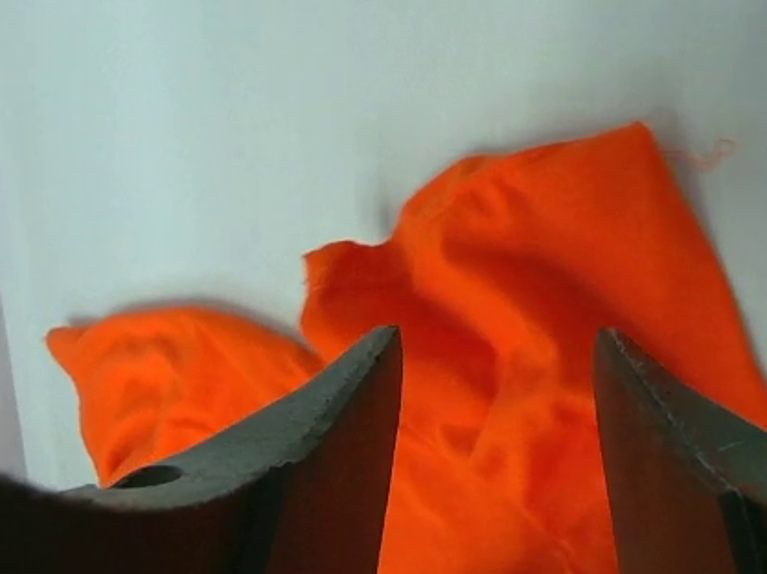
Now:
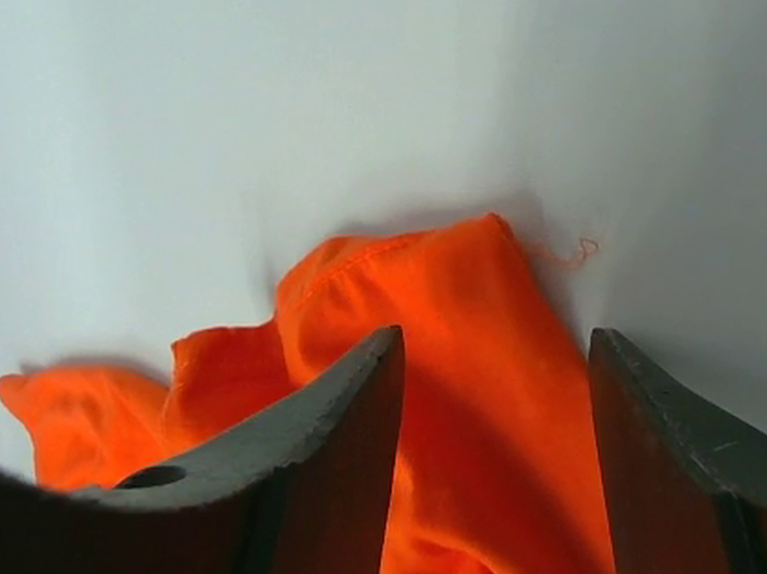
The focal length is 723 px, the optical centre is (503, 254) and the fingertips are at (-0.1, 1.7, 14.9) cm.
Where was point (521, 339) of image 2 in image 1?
[660, 231]
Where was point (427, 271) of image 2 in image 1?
[568, 177]
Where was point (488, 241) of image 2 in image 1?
[631, 148]
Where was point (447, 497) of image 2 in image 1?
[586, 367]
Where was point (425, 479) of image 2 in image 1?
[567, 351]
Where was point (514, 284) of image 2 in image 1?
[655, 182]
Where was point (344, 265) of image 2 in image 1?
[487, 175]
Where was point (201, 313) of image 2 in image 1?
[315, 239]
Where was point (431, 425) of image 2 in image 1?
[568, 312]
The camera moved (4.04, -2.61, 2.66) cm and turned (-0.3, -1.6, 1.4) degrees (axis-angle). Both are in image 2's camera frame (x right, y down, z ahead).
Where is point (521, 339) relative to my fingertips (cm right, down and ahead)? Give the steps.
Match in image 1: (660, 231)
Lens distortion: small
With the camera's turn undone = (660, 231) rotated by (0.3, 1.6, -1.4) degrees = (681, 223)
Parallax in x = 681 − 521 = 160 px
Pixels from centre = 681 − 503 = 178 px
Depth = (focal length × move right − pixels from centre × move ahead) / parallax = (723 × 4.04 − 178 × 2.66) / 160 = (2920.92 − 473.48) / 160 = 2447.44 / 160 = 15.3 cm
Right of the camera = (x − centre x) × depth / focal length = (521 − 503) × 15.3 / 723 = 0.4 cm
Down from the camera = (y − centre y) × depth / focal length = (339 − 254) × 15.3 / 723 = 1.8 cm
From the fingertips = (right, down, depth) − fingertips = (0.4, 1.8, 15.3) − (-0.1, 1.7, 14.9) = (0.5, 0.1, 0.4) cm
Between the fingers? yes
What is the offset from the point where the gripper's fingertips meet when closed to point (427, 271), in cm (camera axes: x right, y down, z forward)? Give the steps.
Match in image 1: (568, 177)
Lens distortion: small
With the camera's turn undone = (568, 177) rotated by (0.3, 1.6, -1.4) degrees = (586, 171)
Parallax in x = 586 − 427 = 159 px
Pixels from centre = 586 − 503 = 83 px
Depth = (focal length × move right − pixels from centre × move ahead) / parallax = (723 × 4.04 − 83 × 2.66) / 159 = (2920.92 − 220.78) / 159 = 2700.14 / 159 = 17.0 cm
Right of the camera = (x − centre x) × depth / focal length = (427 − 503) × 17.0 / 723 = -1.8 cm
Down from the camera = (y − centre y) × depth / focal length = (271 − 254) × 17.0 / 723 = 0.4 cm
From the fingertips = (right, down, depth) − fingertips = (-1.8, 0.4, 17.0) − (-0.1, 1.7, 14.9) = (-1.7, -1.3, 2.1) cm
Between the fingers? no
